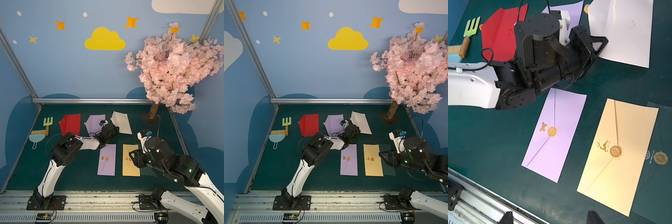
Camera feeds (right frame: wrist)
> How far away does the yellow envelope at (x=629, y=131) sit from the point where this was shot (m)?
0.358 m, roughly.
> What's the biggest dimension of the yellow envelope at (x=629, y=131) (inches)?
8.7 in end to end.
